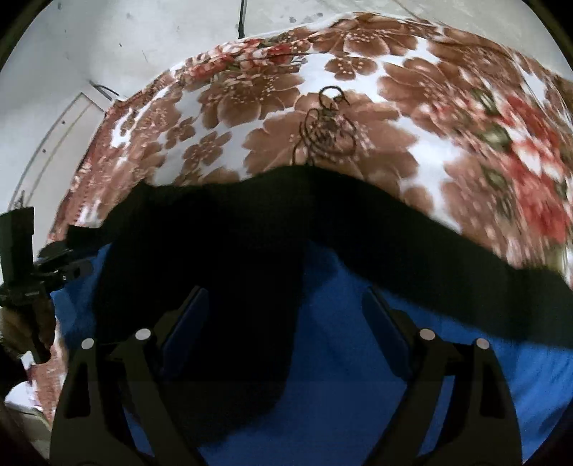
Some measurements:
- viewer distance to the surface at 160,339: 6.6 cm
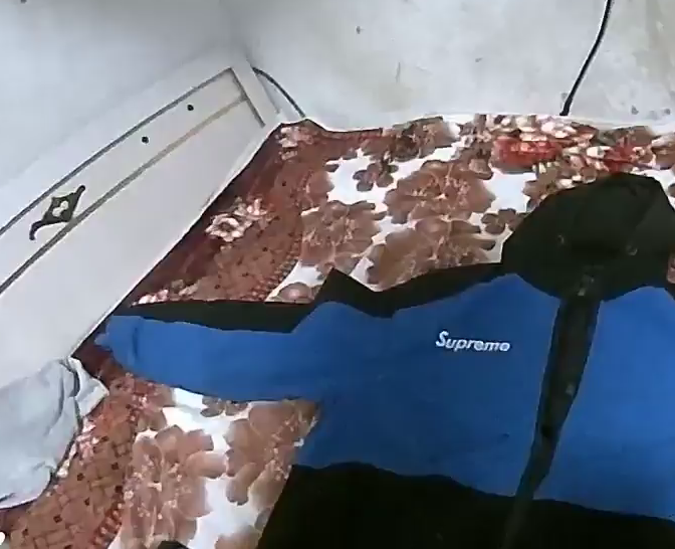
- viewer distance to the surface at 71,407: 89.3 cm
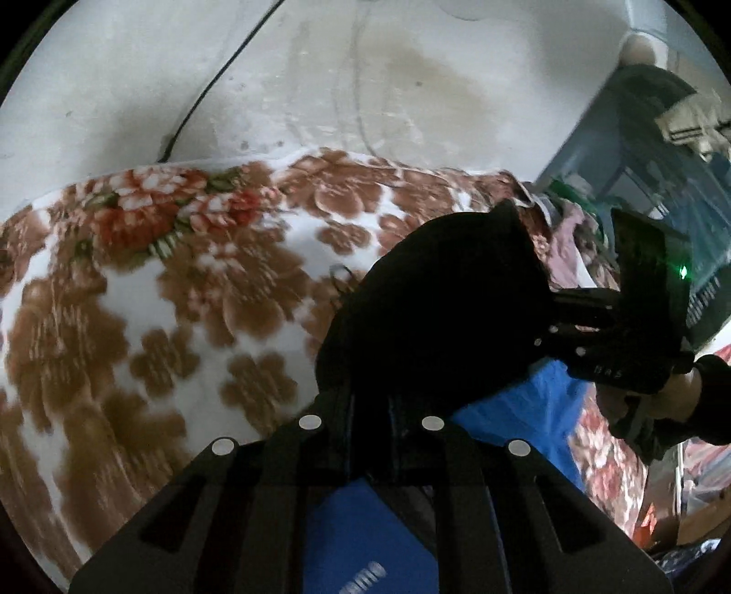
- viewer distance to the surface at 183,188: 32.0 cm
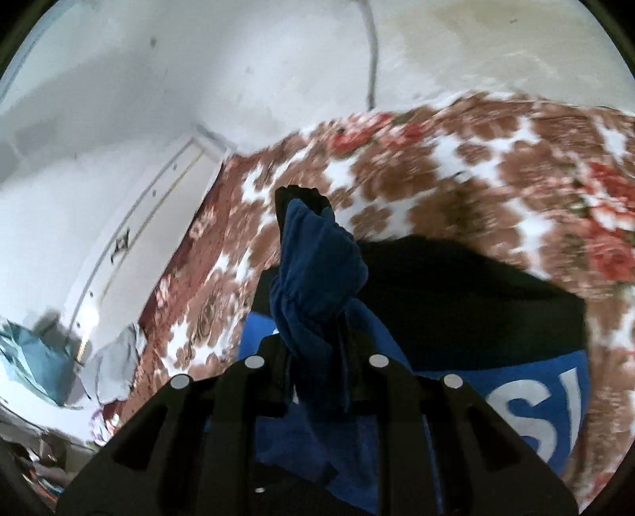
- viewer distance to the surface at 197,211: 90.1 cm
